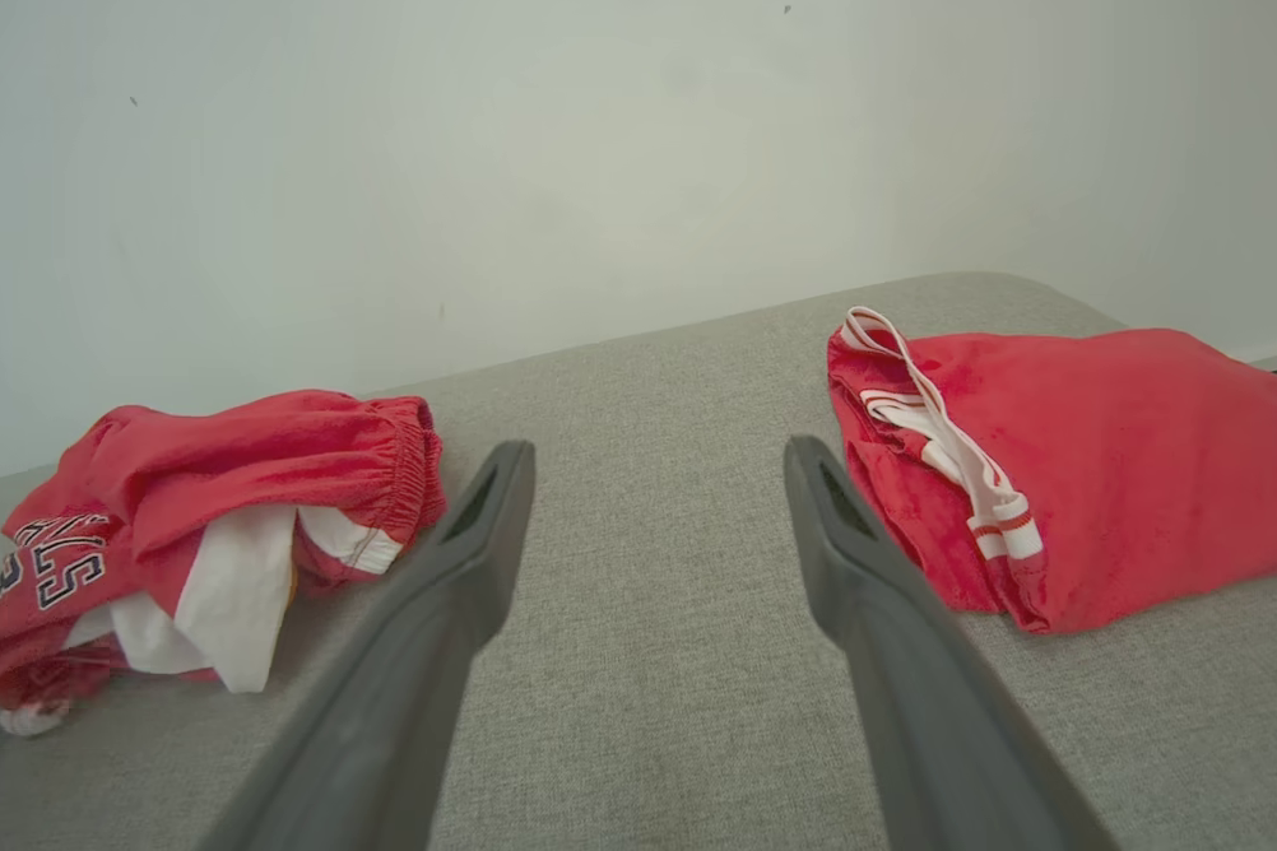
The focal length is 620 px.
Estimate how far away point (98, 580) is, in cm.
21.5
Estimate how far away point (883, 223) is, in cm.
62.3
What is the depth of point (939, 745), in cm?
6.6
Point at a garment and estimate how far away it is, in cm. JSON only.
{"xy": [196, 511], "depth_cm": 21.5}
